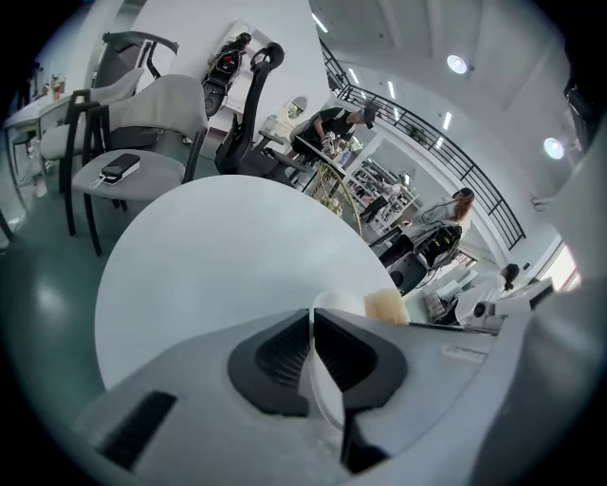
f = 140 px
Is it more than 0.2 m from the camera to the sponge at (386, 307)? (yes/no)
No.
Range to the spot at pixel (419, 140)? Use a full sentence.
From the viewpoint of this photo, the spot at pixel (419, 140) is 3.25 m away.
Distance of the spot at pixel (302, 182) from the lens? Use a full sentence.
In this image, the depth of the spot at pixel (302, 182) is roughly 2.48 m.
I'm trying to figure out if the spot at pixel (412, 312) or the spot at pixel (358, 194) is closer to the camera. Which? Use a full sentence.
Of the spot at pixel (412, 312) and the spot at pixel (358, 194), the shallower in depth is the spot at pixel (412, 312).
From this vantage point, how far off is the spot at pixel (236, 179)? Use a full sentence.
The camera is separated from the spot at pixel (236, 179) by 0.22 m.
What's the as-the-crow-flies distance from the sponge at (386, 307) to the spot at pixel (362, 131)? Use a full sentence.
As the crow flies, the sponge at (386, 307) to the spot at pixel (362, 131) is 5.69 m.
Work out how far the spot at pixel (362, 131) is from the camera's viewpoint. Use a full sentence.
From the lens, the spot at pixel (362, 131) is about 4.02 m away.
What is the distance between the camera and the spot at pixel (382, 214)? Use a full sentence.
The camera is separated from the spot at pixel (382, 214) by 3.67 m.
